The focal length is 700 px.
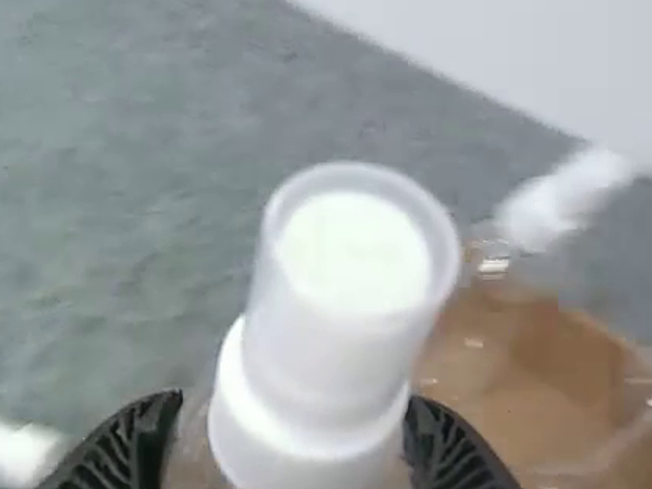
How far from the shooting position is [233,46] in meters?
0.541

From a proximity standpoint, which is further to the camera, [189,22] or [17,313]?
[189,22]

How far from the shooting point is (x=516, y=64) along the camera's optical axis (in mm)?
528

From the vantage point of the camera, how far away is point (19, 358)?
0.360 m

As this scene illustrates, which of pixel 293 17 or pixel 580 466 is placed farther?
pixel 293 17

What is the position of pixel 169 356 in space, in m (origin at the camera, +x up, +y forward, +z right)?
(-0.060, 0.371, -0.083)

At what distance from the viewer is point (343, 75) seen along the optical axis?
0.538 metres

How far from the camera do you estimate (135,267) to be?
1.336ft

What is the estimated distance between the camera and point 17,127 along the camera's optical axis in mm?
462

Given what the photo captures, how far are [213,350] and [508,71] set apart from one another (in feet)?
1.027

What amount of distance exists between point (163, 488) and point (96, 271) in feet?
0.994

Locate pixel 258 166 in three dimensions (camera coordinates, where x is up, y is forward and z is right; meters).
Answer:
(0.052, 0.470, -0.045)

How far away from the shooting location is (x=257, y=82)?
522mm

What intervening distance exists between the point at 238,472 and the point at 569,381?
1.028 ft

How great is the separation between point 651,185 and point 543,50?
0.411 ft

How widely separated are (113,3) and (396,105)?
228 mm

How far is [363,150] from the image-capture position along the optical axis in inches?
19.51

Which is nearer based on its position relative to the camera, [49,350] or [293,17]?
[49,350]

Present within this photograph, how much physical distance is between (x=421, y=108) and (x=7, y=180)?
0.290 metres

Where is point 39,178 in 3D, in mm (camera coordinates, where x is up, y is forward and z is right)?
(40, 439, -177)

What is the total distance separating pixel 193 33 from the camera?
1.783 ft
